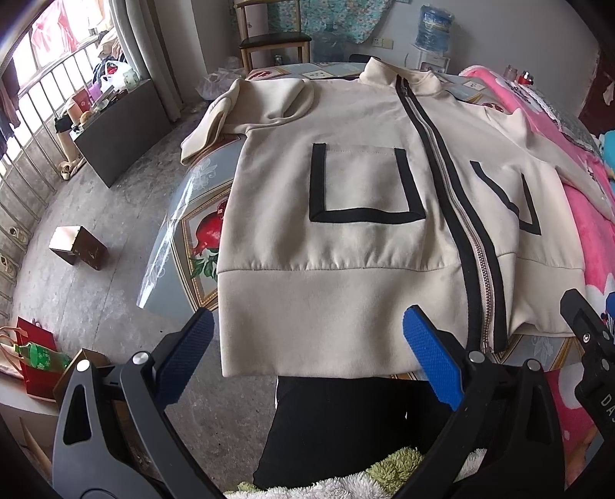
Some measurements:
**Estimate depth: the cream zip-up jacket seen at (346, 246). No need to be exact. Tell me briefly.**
Somewhere near 202mm.

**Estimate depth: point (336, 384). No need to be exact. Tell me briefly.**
Somewhere near 228mm.

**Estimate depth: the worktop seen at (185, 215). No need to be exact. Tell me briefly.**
Somewhere near 245mm.

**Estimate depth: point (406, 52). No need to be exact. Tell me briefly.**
Somewhere near 1333mm.

